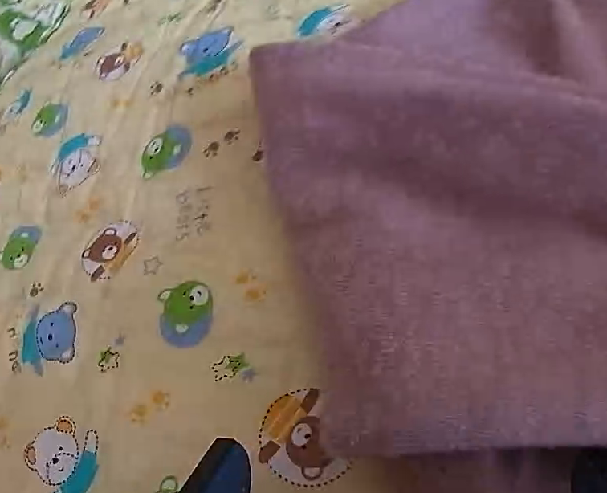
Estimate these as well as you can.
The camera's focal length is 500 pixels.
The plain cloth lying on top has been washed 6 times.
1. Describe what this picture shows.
A plain dusty-pink cloth lies over a pale yellow fabric printed with cartoon bears, paw prints and stars, with dark gripper tips at the bottom edge.
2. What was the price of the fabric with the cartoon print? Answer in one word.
Unknown
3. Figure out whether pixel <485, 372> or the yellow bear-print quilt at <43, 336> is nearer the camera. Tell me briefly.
That would be pixel <485, 372>.
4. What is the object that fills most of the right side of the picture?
It is a piece of soft, dusty-pink cloth.
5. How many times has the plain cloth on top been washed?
6 times
